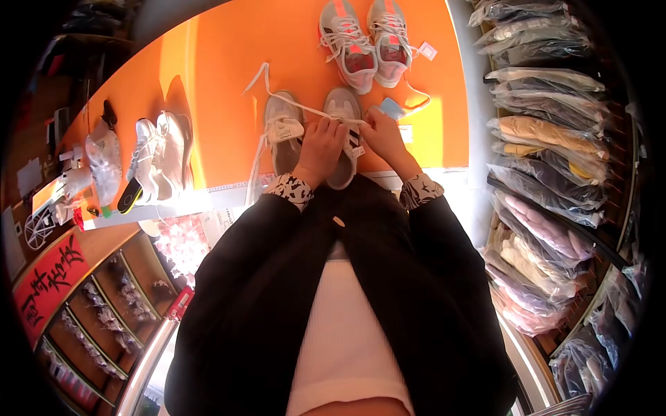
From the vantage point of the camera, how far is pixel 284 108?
1.403 ft

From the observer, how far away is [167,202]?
46.9 cm

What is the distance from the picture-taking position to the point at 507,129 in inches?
36.07

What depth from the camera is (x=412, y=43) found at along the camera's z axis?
15.91 inches

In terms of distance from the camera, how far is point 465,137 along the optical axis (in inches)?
19.39

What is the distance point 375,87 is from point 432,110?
170 millimetres

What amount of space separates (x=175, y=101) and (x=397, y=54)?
62.5cm

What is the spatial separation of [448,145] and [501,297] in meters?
1.42

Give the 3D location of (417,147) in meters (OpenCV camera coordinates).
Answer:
(0.234, -0.172, 0.510)

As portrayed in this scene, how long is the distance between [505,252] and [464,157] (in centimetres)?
123.8

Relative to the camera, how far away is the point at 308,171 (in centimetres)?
39.1

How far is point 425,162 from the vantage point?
0.53 m

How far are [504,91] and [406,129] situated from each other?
1.09 metres

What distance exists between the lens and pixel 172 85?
1.389 ft

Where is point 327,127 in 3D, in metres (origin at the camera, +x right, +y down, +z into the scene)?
(-0.002, -0.163, 0.384)

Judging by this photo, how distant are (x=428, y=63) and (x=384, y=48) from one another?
142 mm

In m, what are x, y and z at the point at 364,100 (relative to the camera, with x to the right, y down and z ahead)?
(0.086, -0.268, 0.453)

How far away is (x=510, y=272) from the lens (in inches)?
40.79
